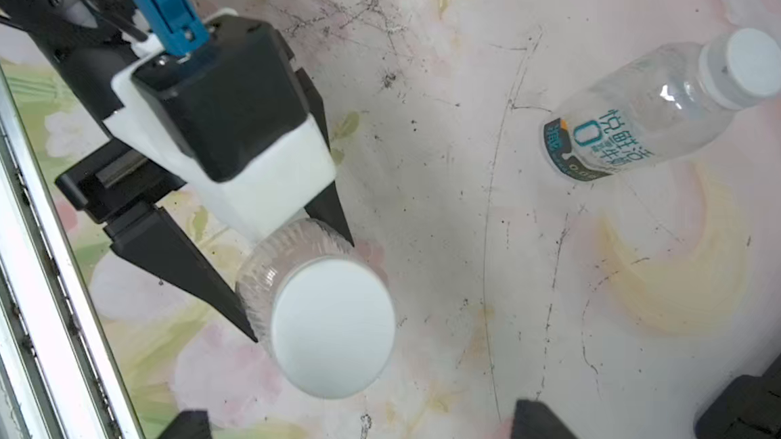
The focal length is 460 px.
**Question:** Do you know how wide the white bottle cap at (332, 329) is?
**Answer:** 1.5 inches

